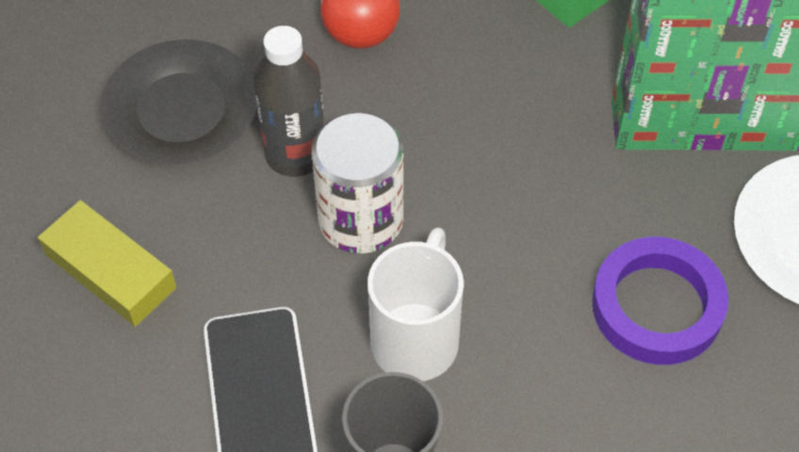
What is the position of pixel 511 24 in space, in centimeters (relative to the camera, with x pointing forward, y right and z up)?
(131.2, 10.7, 19.4)

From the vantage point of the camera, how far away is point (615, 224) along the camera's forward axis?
118.9cm

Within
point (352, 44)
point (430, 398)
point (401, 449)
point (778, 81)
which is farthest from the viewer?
point (352, 44)

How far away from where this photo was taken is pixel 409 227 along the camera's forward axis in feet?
3.898

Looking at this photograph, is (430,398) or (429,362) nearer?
(430,398)

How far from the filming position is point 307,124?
1160mm

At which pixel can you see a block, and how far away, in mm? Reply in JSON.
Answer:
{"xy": [107, 263], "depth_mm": 1135}

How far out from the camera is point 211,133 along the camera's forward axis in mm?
1235

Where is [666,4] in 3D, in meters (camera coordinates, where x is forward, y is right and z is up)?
(1.067, 0.209, 0.174)

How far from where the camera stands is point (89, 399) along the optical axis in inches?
43.30

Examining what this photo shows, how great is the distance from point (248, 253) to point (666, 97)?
38.3 cm

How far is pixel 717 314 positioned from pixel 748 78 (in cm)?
20.1

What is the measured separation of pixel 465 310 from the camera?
114.4 cm

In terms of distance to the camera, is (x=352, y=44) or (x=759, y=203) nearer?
(x=759, y=203)

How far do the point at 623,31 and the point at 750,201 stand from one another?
225 millimetres

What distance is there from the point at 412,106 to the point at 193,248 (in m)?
0.244

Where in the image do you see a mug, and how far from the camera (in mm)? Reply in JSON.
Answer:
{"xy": [415, 297], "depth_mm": 1131}

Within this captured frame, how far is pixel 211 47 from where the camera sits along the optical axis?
127.9cm

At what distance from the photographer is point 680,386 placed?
3.626 feet
